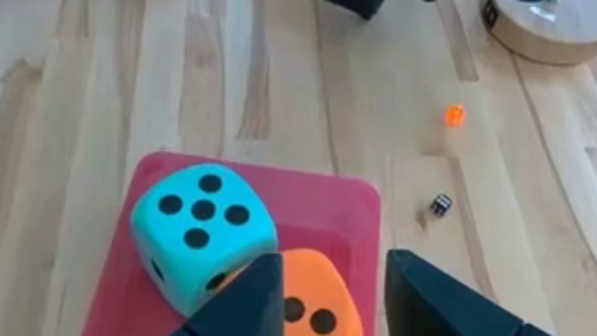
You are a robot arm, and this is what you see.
Prompt: need distance the surface at column 39, row 228 to the surface at column 479, row 9
Report lengths in cm. Use a full sentence.
Response: The distance of the surface at column 39, row 228 from the surface at column 479, row 9 is about 52.3 cm.

Prompt: Camera distance of the surface at column 63, row 1 in cm? Use a full sentence.
Response: Seen from the camera, the surface at column 63, row 1 lies at a depth of 61.9 cm.

Prompt: Give me the depth of the surface at column 479, row 9. Report lengths in cm. Use a full sentence.
Response: From the lens, the surface at column 479, row 9 is about 67.3 cm away.

Prompt: Which is nearer to the camera, would you say: the surface at column 62, row 55 or the surface at column 122, row 332? Use a full sentence.
Response: Of the surface at column 62, row 55 and the surface at column 122, row 332, the one in front from the camera's view is the surface at column 122, row 332.

Prompt: From the camera, how far is the surface at column 388, row 57 in cm? Use a full sentence.
Response: The depth of the surface at column 388, row 57 is 61.4 cm.

Prompt: Give the depth of the surface at column 39, row 228 relative to the camera. Report lengths in cm. Use a full sentence.
Response: The surface at column 39, row 228 lies at roughly 46.3 cm from the camera.

Prompt: Camera-to-surface at column 252, row 143 range in cm? Use a full sentence.
Response: The surface at column 252, row 143 has a depth from the camera of 53.4 cm.

